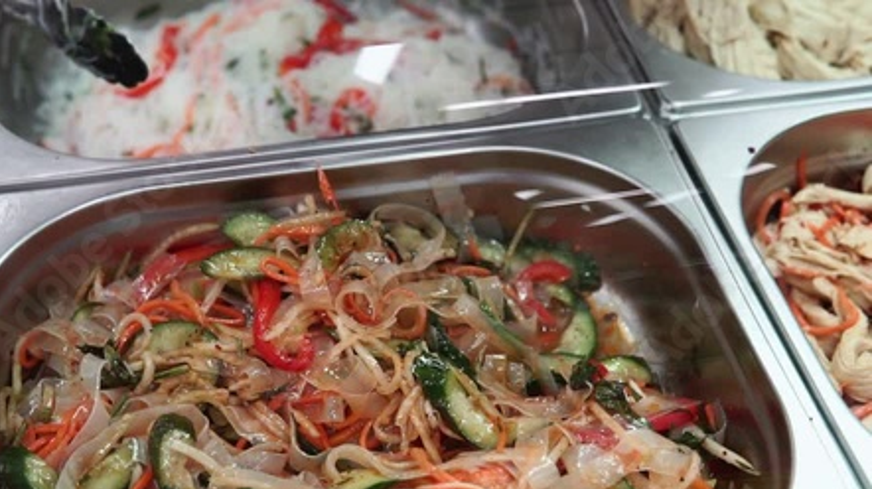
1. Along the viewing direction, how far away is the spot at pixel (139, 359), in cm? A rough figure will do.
58
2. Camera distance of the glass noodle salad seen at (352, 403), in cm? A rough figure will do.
56
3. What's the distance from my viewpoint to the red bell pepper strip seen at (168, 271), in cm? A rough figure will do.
62
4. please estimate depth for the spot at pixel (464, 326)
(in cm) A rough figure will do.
59
